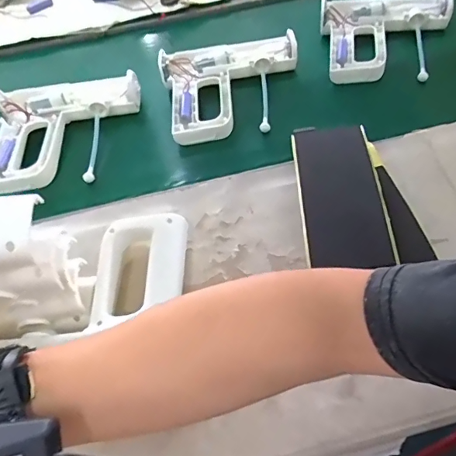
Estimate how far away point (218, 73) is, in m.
0.638
